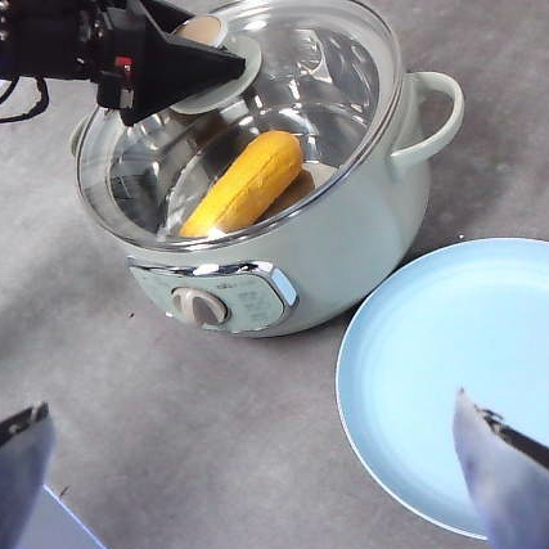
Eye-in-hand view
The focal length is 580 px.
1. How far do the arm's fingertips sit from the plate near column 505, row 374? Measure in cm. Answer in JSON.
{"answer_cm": 29}
